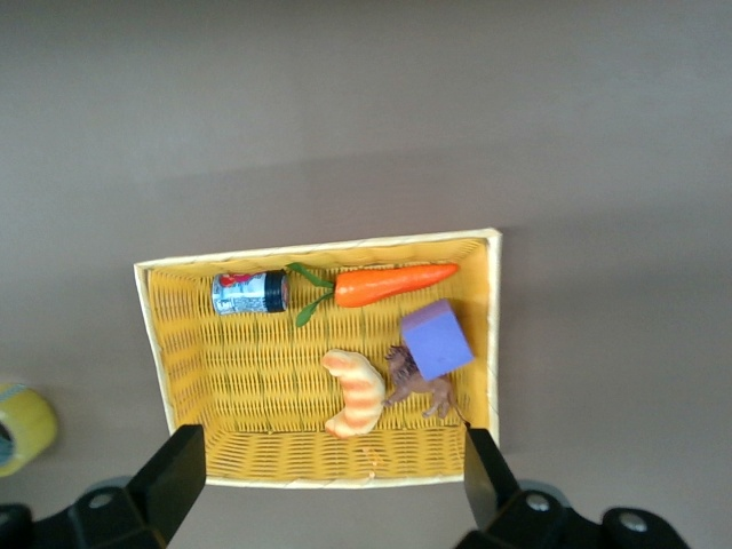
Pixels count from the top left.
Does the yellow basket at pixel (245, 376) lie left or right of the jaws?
left
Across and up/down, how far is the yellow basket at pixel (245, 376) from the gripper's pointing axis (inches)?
left 5.7, then down 4.6
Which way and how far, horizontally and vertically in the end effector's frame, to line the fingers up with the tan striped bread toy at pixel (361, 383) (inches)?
right 0.2, then down 4.2
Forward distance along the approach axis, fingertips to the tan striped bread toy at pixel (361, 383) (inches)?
13.7
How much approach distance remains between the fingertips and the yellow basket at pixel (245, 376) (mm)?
395
